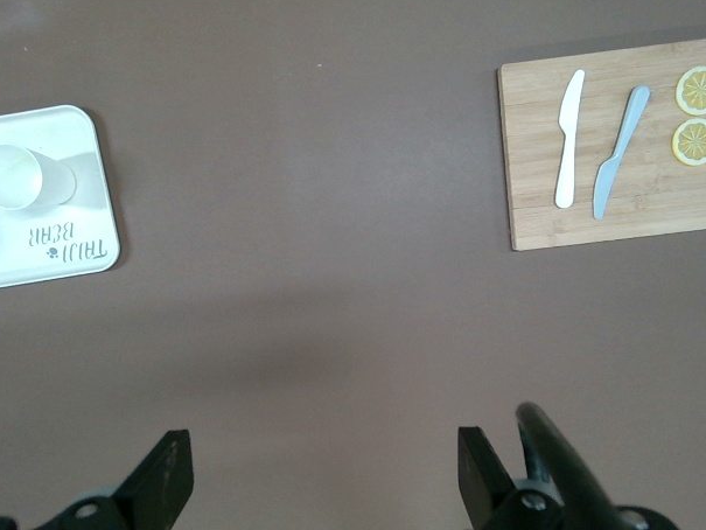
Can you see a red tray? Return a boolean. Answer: False
Locate the tray and estimate the distance from the camera (mm). Answer: 77,239, 612 mm
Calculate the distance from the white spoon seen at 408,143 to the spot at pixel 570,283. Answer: White spoon not found
Compute the depth of the spot at pixel 33,455 in camera coordinates. Answer: 644 mm
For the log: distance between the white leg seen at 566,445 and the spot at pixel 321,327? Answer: No white leg in this image
